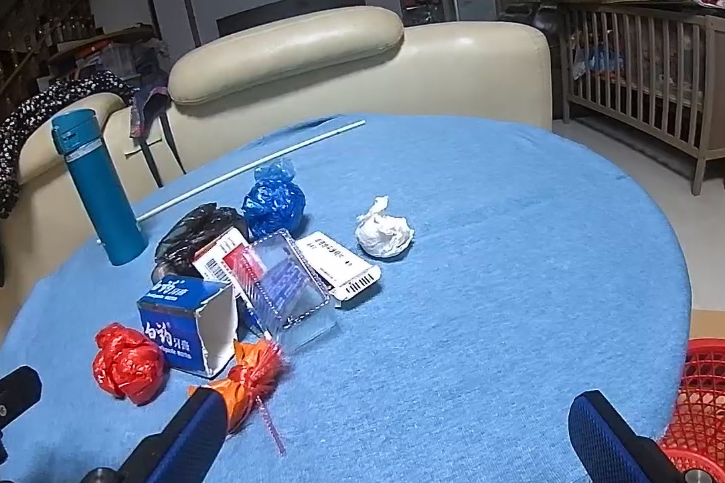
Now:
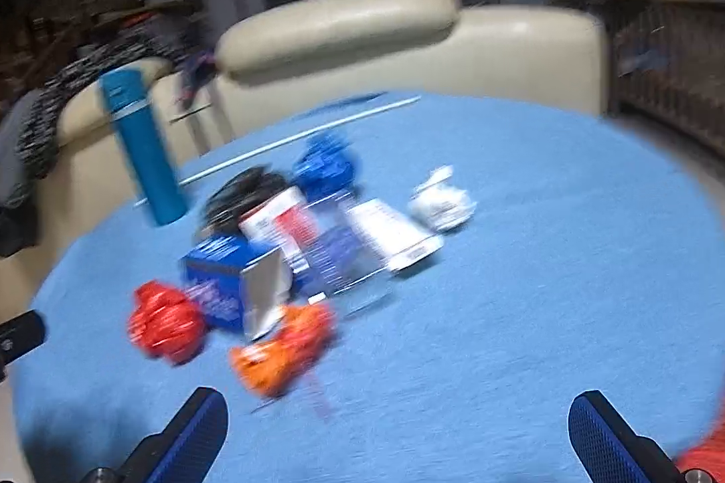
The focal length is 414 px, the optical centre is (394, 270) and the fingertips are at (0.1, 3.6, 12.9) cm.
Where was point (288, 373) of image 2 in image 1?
[243, 409]
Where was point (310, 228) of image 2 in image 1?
[257, 266]
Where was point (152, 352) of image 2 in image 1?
[117, 394]
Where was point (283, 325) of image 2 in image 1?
[236, 362]
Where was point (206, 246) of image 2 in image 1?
[159, 288]
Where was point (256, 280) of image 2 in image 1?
[207, 320]
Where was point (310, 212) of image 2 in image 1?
[256, 249]
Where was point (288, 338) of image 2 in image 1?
[242, 375]
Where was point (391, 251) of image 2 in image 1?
[335, 284]
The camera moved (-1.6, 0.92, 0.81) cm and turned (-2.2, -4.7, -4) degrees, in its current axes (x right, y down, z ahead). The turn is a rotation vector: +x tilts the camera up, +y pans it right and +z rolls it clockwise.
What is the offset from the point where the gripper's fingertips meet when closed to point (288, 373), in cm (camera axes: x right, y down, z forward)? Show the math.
Match in image 1: (243, 409)
Lens distortion: too large to triangulate
Depth by eye ≈ 24.6 cm
Right of the camera ≈ -6.6 cm
Down from the camera ≈ 6.4 cm
From the fingertips = (right, down, depth) − fingertips = (-6.6, 6.4, 24.6) − (0.1, 3.6, 12.9) = (-6.7, 2.8, 11.7) cm
Is that point where the fingertips would close? no
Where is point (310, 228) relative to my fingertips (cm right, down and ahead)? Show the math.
Match in image 1: (257, 266)
Lens distortion: too large to triangulate
Depth by eye ≈ 30.6 cm
Right of the camera = (x − centre x) × depth / focal length = (310 − 394) × 30.6 / 414 = -6.2 cm
Down from the camera = (y − centre y) × depth / focal length = (228 − 270) × 30.6 / 414 = -3.1 cm
From the fingertips = (right, down, depth) − fingertips = (-6.2, -3.1, 30.6) − (0.1, 3.6, 12.9) = (-6.3, -6.7, 17.7) cm
Is that point where the fingertips would close? no
